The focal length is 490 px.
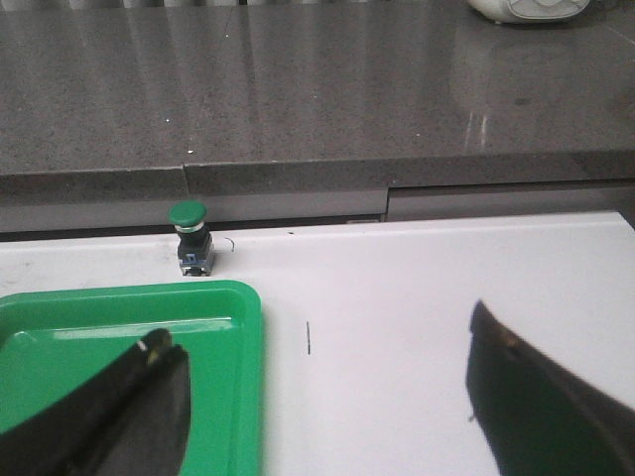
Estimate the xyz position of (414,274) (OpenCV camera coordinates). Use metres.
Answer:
(0.107, 0.051, 0.523)

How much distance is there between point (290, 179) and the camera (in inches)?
21.31

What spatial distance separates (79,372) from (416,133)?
0.427m

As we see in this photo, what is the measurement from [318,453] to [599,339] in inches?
10.99

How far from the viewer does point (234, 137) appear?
57.3 centimetres

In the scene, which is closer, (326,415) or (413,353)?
(326,415)

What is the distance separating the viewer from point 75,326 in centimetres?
46.9

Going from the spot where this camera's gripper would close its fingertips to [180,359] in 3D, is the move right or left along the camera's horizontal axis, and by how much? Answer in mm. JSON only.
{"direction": "left", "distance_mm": 34}

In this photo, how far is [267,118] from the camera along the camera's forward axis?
0.612m

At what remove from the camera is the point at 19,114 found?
62.8 centimetres

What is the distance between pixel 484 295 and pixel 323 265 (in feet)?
0.555

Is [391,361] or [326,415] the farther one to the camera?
[391,361]

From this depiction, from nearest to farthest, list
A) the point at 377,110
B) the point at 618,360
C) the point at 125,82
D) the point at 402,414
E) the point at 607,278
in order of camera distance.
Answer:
1. the point at 402,414
2. the point at 618,360
3. the point at 607,278
4. the point at 377,110
5. the point at 125,82

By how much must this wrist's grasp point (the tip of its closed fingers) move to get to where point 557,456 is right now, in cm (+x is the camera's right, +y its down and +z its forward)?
(3.5, 0.4, -4.0)

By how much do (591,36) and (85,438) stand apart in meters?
0.978

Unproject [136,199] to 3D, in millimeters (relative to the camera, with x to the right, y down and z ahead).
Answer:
(-198, -30, 547)

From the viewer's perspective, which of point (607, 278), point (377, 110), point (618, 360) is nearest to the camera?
point (618, 360)

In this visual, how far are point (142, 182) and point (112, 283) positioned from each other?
0.365ft

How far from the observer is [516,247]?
1.821 feet

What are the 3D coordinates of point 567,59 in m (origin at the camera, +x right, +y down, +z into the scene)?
(0.386, -0.256, 0.754)

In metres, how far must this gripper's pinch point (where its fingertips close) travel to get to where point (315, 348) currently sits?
0.342

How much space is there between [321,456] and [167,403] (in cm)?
30.1

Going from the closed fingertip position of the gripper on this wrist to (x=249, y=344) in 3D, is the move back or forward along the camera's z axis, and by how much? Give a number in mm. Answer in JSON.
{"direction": "forward", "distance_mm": 304}

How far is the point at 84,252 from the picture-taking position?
56.3cm

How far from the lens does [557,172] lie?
0.552m

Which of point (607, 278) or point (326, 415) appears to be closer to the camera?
point (326, 415)

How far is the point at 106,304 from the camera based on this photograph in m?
0.463
